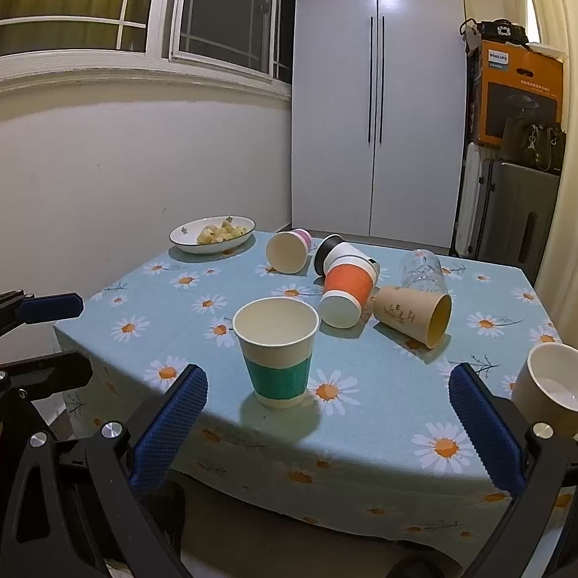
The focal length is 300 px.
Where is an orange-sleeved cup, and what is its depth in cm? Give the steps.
Pixel: (352, 276)
Edges: (324, 281), (367, 300)
Apparent size = √((367 - 324)² + (300 - 281)²) = 47 px
Physical size ≈ 6.2 cm
Distance = focal length · physical size / apparent size = 300 · 6.2 / 47 = 39.6 cm
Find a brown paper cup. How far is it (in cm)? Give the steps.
Pixel: (418, 314)
Edges: (400, 331), (423, 291)
Apparent size = √((423 - 400)² + (331 - 291)²) = 46 px
Physical size ≈ 5.6 cm
Distance = focal length · physical size / apparent size = 300 · 5.6 / 46 = 36.5 cm
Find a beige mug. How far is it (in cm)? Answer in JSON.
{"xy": [560, 387], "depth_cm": 23.7}
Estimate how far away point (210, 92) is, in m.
0.95
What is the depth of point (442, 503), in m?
0.22
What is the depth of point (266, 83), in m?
1.29
